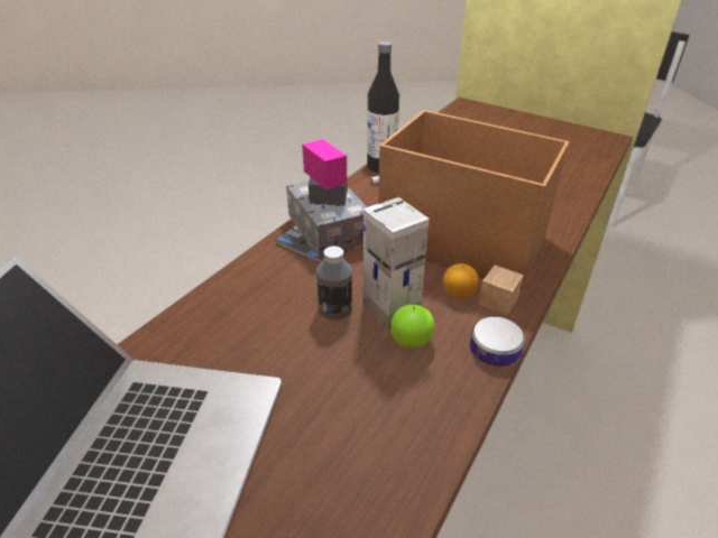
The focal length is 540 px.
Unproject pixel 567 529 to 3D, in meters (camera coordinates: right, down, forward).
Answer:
(0.570, 0.711, 1.444)

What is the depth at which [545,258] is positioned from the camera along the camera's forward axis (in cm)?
107.5

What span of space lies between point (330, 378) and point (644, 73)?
1273 millimetres

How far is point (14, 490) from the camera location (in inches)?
25.81

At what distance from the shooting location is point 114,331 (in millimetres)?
2077

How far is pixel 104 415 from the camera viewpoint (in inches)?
30.19

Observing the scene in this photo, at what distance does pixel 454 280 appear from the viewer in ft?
3.087

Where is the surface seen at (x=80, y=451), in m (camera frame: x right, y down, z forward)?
(-0.352, 0.232, 0.723)

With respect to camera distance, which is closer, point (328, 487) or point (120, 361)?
point (328, 487)

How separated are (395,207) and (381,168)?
0.179 m

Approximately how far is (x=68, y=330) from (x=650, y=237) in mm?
2586

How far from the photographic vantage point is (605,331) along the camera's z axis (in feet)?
6.751

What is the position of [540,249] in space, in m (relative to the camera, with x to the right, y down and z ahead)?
(0.377, -0.041, 1.100)

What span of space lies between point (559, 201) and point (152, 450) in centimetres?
99.5

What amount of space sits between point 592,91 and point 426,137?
73.9 cm

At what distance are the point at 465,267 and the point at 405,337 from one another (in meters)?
0.194

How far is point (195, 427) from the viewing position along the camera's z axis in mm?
748

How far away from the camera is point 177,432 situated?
2.434 ft

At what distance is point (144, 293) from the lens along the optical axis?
7.385ft
